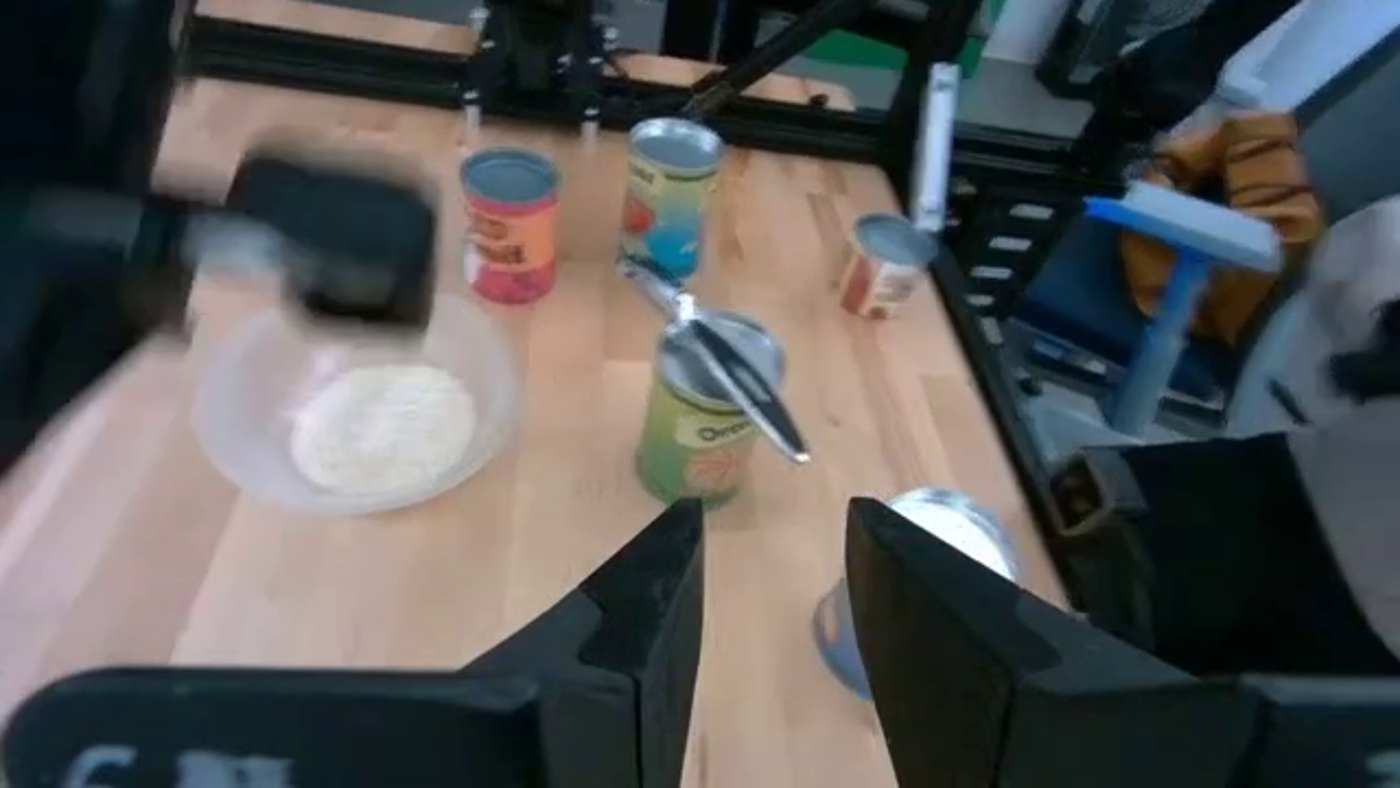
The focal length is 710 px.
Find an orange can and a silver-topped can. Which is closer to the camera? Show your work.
Orange can: at (891, 250), depth ~ 53.9 cm
Silver-topped can: at (946, 513), depth ~ 33.1 cm
Compare the depths: 33.1 < 53.9
Answer: silver-topped can
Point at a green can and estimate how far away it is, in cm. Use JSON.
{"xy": [696, 430], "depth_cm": 36.3}
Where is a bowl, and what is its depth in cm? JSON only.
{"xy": [285, 357], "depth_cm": 39.5}
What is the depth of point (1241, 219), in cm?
89.1
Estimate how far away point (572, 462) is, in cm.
42.5
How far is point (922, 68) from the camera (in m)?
0.673
